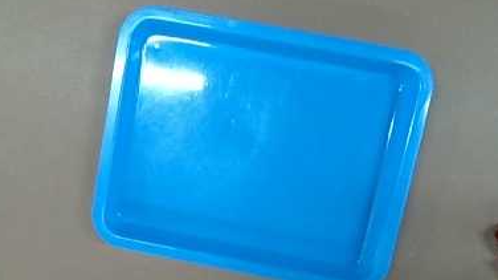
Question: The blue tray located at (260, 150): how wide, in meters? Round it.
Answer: roughly 0.33 meters

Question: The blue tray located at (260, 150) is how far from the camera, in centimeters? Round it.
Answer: roughly 58 centimeters

